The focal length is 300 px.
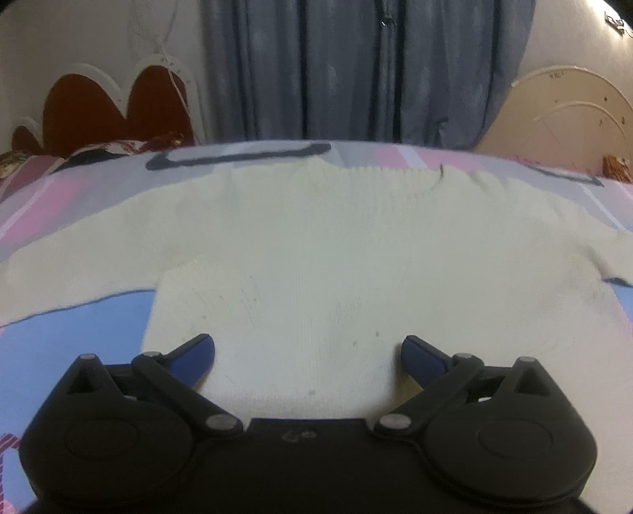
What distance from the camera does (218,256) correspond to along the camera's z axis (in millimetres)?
205

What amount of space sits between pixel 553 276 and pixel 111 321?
13.19 inches

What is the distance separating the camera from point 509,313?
0.161 m

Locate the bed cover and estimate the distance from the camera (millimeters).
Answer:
(79,316), 163 millimeters

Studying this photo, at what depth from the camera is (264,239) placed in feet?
0.712

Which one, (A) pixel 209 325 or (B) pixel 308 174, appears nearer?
(A) pixel 209 325

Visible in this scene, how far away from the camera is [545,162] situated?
3.679 ft

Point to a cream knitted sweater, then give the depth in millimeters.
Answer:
[316, 244], 212 millimeters

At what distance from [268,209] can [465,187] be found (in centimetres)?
21.0

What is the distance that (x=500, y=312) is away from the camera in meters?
0.162

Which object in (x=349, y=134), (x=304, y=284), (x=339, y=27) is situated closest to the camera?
(x=304, y=284)

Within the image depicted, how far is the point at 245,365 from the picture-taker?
0.145 m

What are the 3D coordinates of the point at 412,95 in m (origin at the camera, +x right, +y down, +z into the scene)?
(0.402, -0.678, 0.962)

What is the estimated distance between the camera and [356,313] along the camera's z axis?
169 millimetres

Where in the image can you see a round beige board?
(562, 114)

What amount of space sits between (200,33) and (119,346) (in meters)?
1.291

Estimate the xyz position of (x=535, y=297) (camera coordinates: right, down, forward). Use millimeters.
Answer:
(166, 21, 169)

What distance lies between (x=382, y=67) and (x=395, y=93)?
12.4cm

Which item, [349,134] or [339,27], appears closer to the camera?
[339,27]

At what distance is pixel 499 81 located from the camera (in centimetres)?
83.2
